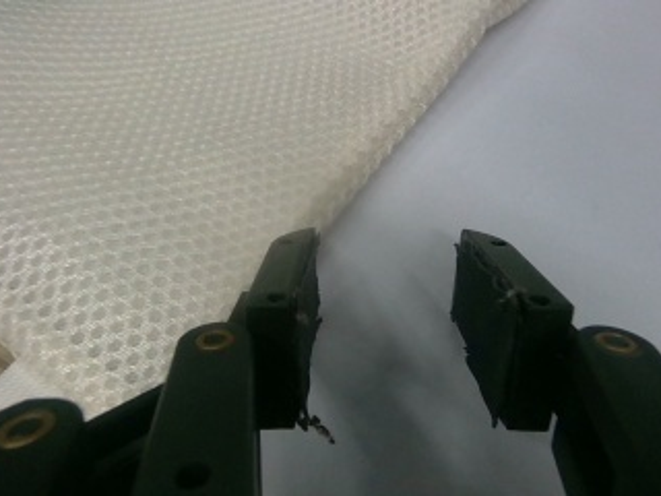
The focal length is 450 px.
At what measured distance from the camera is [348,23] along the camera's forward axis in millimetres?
166

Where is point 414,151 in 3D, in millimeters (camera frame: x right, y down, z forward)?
(27, -31, 144)

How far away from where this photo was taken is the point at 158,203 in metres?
0.129

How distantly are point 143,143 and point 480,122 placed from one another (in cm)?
11.0

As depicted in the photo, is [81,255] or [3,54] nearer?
[81,255]

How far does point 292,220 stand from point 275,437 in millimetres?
57

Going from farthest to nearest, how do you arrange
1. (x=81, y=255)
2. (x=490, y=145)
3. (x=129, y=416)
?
(x=490, y=145) → (x=81, y=255) → (x=129, y=416)

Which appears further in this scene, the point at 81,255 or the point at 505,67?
the point at 505,67

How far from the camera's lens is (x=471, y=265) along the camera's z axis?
0.091 m

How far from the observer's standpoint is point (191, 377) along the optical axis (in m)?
0.062

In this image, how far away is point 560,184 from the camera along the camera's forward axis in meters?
0.141

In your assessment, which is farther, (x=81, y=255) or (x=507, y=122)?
(x=507, y=122)

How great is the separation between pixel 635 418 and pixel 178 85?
0.501 ft

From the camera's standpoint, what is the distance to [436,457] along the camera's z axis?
0.107 metres

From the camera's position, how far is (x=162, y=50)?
0.524 feet

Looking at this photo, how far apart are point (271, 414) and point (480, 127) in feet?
0.386

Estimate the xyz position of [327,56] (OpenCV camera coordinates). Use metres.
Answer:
(-0.001, -0.068, 0.159)

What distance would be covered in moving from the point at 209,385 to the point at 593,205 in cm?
13.0

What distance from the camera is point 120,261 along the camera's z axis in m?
0.120

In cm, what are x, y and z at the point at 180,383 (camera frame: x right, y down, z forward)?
(-2.0, 1.8, 6.1)

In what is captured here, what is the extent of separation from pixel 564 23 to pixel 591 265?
10.7 centimetres

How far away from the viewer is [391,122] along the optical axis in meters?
0.143

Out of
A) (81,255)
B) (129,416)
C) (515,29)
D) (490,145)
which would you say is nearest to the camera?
(129,416)
